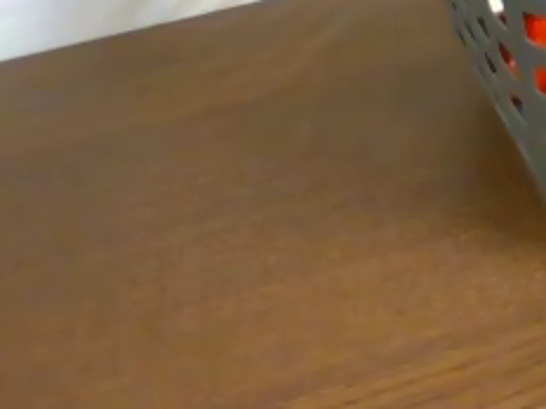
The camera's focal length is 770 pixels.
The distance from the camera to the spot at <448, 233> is 35.8cm.
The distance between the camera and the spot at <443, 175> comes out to 39.0cm.
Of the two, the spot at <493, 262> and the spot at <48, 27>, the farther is the spot at <48, 27>.
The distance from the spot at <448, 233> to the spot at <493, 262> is 3.0cm.
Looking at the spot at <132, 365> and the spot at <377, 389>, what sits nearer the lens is the spot at <377, 389>.
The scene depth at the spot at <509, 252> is 33.7cm.
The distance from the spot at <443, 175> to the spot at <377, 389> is 13.1cm.
